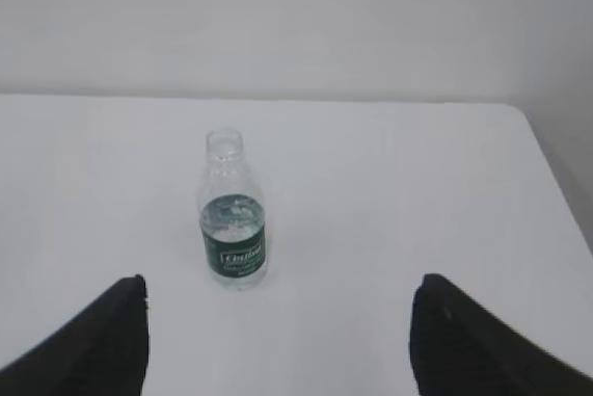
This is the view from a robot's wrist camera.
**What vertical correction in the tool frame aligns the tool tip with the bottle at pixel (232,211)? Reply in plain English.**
Move the gripper 12.3cm down.

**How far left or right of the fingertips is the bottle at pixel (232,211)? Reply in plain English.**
It's 3.2cm to the left.

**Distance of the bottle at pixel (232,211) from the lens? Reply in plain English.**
The bottle at pixel (232,211) sits about 42.6cm away.

